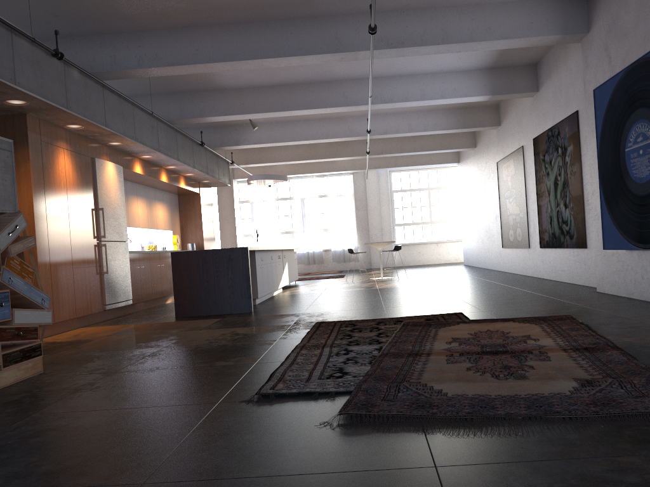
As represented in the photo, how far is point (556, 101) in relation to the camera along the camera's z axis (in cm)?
946

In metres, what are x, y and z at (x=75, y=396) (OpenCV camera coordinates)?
(-1.77, 0.91, 3.64)

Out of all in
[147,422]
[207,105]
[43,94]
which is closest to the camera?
[147,422]

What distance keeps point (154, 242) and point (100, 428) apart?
1033 cm

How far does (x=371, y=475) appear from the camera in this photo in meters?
2.05

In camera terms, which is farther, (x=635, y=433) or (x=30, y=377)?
(x=30, y=377)

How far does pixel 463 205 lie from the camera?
743 inches

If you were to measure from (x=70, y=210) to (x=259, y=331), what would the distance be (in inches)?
136

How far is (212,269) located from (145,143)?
2.57 meters

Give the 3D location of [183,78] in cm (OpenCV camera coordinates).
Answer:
(-287, -307, 971)

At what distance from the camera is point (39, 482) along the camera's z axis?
2.20m

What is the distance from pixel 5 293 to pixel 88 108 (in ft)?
12.7

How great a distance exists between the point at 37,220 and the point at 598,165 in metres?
7.13

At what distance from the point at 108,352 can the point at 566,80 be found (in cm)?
773

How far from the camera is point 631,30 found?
6.32 m

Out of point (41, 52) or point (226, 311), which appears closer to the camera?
point (41, 52)

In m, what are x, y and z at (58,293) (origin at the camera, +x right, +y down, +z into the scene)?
(-3.70, 0.48, 7.16)

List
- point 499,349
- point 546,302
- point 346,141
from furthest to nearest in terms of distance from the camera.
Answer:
point 346,141 → point 546,302 → point 499,349

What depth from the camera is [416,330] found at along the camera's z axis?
17.1 ft

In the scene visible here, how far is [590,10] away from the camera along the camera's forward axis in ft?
24.2

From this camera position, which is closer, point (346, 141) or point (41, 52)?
point (41, 52)

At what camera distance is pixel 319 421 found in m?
2.74

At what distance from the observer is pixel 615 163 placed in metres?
6.93
